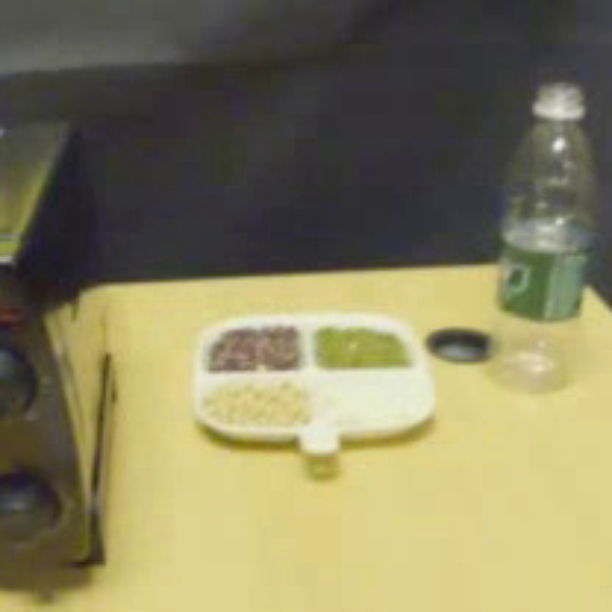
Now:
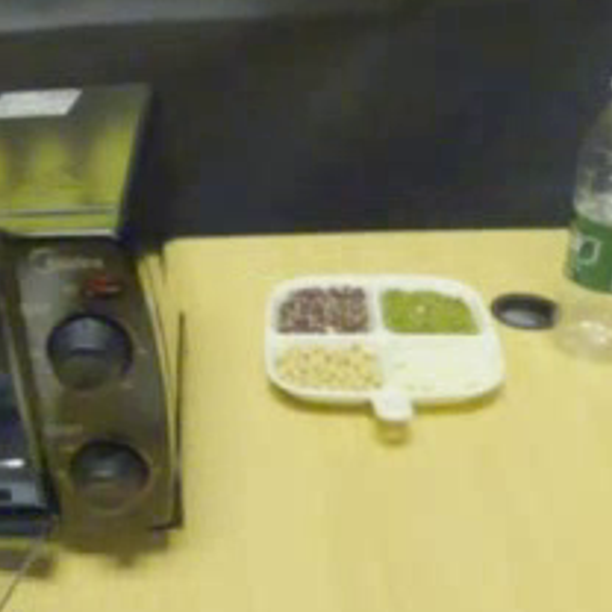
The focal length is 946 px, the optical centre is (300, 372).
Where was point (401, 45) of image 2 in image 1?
[334, 84]
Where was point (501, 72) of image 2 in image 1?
[437, 110]
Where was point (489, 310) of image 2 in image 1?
[423, 345]
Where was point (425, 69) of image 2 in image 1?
[358, 106]
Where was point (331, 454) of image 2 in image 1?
[258, 490]
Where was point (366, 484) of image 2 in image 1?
[293, 519]
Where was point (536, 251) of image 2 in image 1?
[471, 286]
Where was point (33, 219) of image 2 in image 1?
out of view
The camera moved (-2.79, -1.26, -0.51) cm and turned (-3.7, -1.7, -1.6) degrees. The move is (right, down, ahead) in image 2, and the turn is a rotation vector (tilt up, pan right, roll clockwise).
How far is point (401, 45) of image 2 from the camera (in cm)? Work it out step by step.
Match in image 1: (334, 84)
Lens distortion: too large to triangulate
Depth ≈ 81.0 cm
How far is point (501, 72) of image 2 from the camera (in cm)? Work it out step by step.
Match in image 1: (437, 110)
Lens distortion: too large to triangulate
Depth ≈ 83.2 cm
